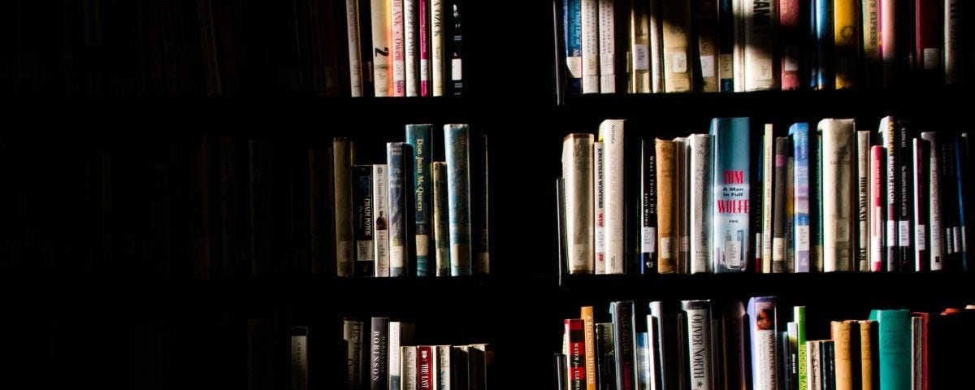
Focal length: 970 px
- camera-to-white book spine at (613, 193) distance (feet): 5
